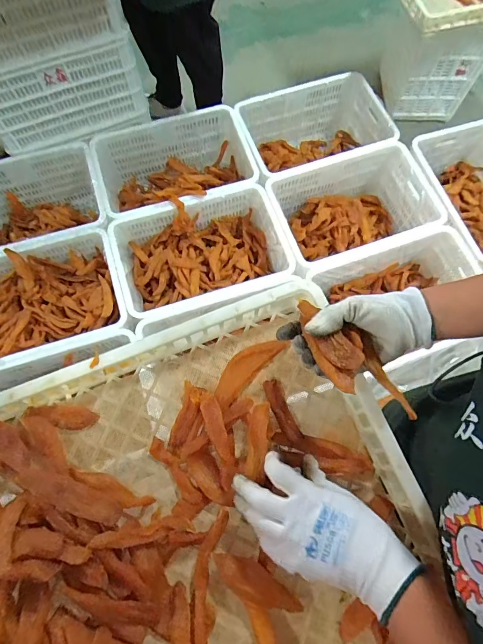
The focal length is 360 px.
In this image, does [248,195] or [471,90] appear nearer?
[248,195]

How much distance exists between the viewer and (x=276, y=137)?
1578 mm

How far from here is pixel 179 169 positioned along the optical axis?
1504 millimetres

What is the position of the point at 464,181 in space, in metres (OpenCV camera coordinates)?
(0.852, -0.535, 1.393)

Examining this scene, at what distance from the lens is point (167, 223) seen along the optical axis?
1253 mm

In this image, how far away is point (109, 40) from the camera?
3.813 feet

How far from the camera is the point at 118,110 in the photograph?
4.484ft

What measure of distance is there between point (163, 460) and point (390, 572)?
255 millimetres

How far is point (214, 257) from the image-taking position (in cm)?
129.9

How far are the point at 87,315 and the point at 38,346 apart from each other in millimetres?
160

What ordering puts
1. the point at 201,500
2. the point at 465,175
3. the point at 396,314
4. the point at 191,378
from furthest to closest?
the point at 465,175 → the point at 191,378 → the point at 201,500 → the point at 396,314

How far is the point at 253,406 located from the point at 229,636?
9.31 inches

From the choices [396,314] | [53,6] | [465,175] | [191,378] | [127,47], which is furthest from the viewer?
[465,175]

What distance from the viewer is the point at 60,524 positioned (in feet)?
1.28

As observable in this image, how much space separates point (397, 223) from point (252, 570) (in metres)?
1.33

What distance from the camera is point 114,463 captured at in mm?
431

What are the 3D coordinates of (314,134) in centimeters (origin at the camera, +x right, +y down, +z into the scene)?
(32.1, -82.8, 160.8)

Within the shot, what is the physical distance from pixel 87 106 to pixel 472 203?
4.766ft

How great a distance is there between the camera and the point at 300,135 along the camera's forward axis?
1598 millimetres

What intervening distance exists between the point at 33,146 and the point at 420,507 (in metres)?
1.60

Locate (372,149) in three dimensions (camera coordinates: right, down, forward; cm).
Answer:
(45.8, -60.4, 127.8)

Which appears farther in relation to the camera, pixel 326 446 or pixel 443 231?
pixel 443 231

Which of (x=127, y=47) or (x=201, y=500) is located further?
(x=127, y=47)
